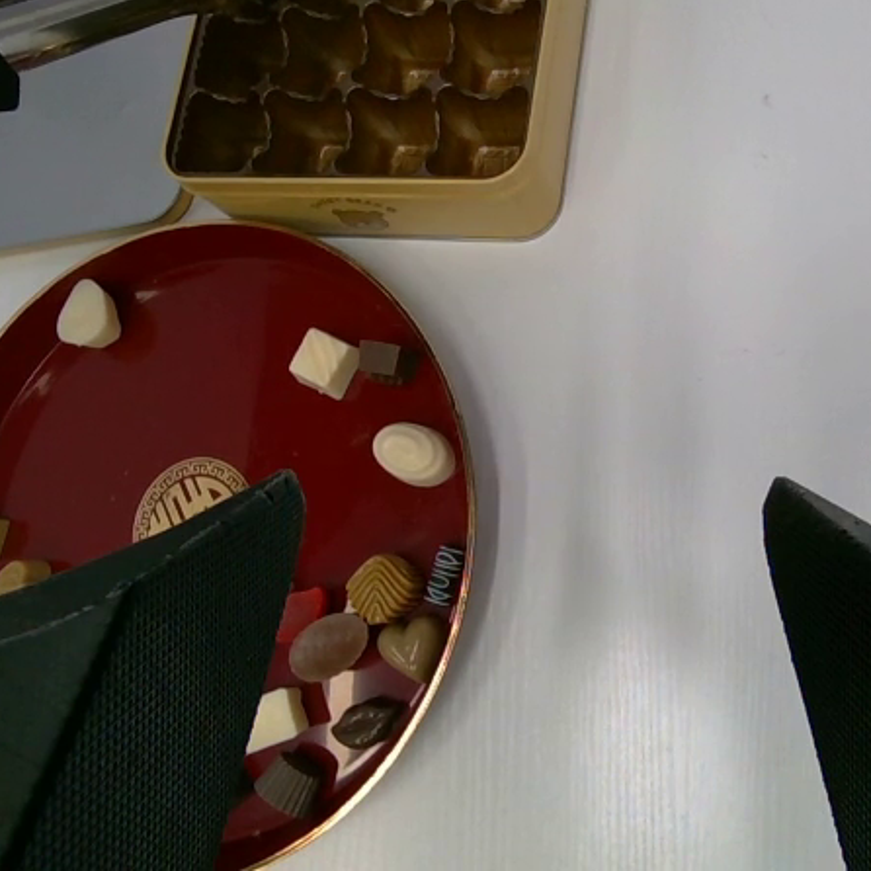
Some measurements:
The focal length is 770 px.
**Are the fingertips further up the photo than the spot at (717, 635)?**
yes

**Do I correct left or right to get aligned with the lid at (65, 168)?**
left

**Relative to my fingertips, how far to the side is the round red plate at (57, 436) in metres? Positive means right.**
-0.255

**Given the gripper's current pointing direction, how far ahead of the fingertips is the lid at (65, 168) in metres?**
0.305

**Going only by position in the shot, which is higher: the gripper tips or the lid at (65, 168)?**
the lid at (65, 168)

